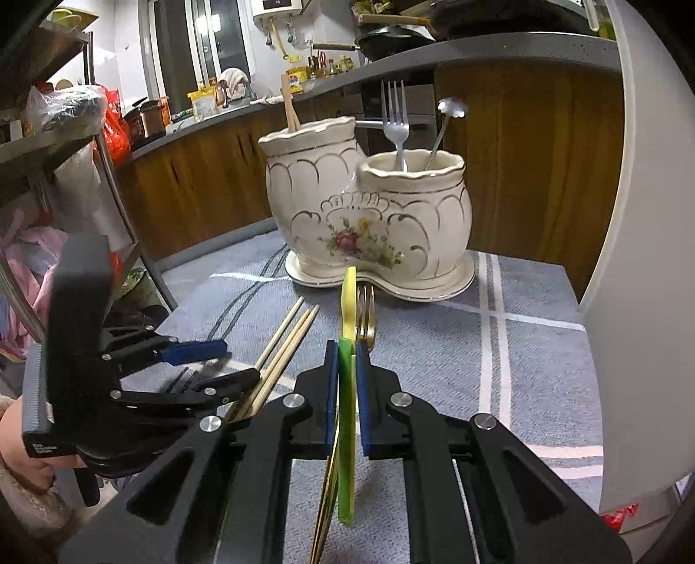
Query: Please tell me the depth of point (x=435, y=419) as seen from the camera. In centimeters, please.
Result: approx. 6.9 centimeters
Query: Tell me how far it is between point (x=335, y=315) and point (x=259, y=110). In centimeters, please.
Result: approx. 142.4 centimeters
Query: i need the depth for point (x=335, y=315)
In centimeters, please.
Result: approx. 24.0 centimeters
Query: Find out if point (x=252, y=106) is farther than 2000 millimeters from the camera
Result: no
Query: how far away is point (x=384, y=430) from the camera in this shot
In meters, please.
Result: approx. 0.071 meters
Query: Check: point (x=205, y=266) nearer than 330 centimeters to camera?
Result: yes
